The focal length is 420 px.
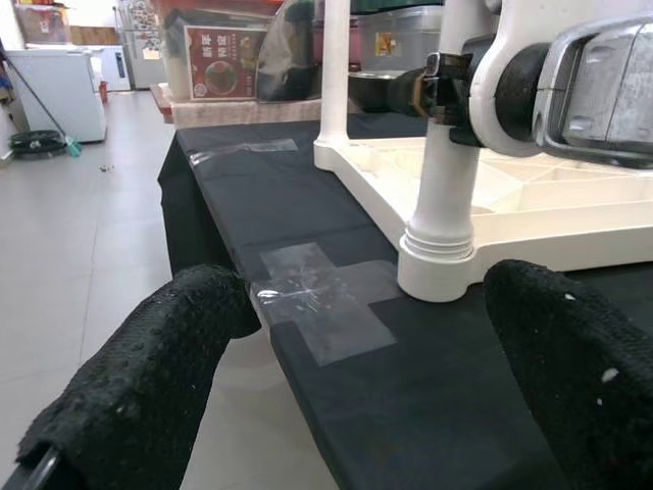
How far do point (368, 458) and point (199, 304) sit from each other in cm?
14.4

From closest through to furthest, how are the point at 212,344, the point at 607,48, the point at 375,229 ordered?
the point at 212,344, the point at 607,48, the point at 375,229

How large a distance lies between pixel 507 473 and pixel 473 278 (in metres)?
0.142

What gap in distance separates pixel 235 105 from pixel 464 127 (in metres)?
1.045

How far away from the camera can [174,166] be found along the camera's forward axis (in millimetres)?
836

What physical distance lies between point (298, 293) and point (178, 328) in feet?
0.779

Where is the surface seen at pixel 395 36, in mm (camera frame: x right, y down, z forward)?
(154, -492, 985)

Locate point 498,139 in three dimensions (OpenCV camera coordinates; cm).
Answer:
(8.3, -5.2, 20.5)

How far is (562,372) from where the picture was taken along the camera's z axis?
73 millimetres

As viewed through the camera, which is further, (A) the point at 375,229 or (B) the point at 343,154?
(B) the point at 343,154

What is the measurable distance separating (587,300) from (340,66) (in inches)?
20.08

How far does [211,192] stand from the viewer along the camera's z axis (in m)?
0.499

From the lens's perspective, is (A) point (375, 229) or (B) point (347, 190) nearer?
(A) point (375, 229)

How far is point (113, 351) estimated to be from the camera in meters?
0.064

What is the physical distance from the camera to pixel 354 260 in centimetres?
35.4

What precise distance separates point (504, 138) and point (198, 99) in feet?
3.638

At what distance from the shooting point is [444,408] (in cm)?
21.4

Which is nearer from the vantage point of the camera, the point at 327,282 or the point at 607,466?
the point at 607,466

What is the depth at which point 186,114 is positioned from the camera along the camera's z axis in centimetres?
112.3

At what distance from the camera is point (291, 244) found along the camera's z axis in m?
0.379

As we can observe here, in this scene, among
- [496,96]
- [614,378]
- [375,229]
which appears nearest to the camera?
[614,378]

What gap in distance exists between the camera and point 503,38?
0.631 feet

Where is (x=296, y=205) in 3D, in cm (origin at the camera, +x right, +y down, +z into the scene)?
(-3.7, -4.3, 46.0)
